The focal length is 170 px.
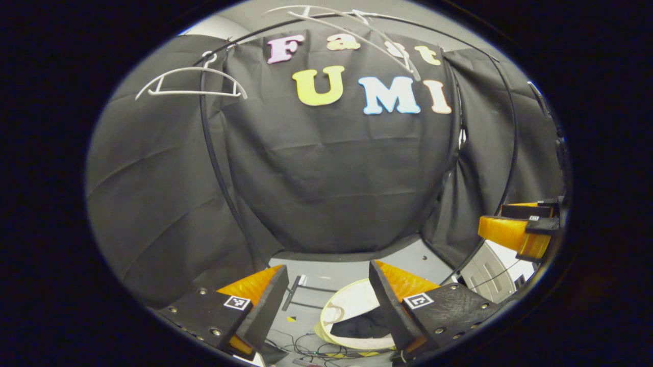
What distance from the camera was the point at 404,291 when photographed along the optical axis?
7.6 centimetres

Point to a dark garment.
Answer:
(365, 326)

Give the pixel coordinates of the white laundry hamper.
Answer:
[352,305]

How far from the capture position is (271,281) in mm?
101

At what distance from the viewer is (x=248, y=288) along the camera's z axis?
3.35 inches
